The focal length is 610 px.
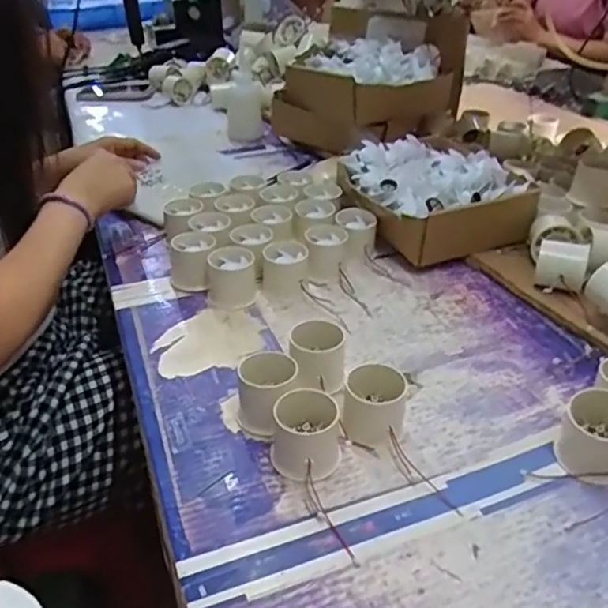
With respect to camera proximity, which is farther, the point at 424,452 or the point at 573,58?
the point at 573,58

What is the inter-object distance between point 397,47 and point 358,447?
0.774 meters

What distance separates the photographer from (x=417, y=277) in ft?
2.423

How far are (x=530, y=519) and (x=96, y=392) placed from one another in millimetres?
489

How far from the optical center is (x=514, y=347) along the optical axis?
2.042 ft

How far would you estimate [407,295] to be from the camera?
2.312ft

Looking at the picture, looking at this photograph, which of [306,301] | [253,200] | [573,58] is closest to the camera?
[306,301]

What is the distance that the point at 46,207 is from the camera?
70.0 centimetres

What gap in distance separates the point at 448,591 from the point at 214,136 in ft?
2.981

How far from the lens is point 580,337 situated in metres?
0.633

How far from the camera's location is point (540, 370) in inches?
23.02

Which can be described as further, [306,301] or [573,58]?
[573,58]

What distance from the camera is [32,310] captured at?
59.8 cm

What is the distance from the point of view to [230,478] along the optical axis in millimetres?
485

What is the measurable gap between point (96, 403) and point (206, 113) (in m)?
0.778

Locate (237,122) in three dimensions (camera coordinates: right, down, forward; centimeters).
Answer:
(-12.2, -33.1, 112.3)

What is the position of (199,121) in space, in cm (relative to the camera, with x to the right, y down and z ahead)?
(-22.1, -38.4, 129.6)

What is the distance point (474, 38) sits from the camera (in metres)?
2.141

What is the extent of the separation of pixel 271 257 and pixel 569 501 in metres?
0.387

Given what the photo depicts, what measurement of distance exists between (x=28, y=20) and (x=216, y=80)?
2.226 ft

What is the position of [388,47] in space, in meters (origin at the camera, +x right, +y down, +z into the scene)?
(0.143, -0.435, 1.043)

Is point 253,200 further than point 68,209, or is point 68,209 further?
point 253,200

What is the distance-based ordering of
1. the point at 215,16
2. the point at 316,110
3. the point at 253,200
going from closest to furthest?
the point at 253,200
the point at 316,110
the point at 215,16
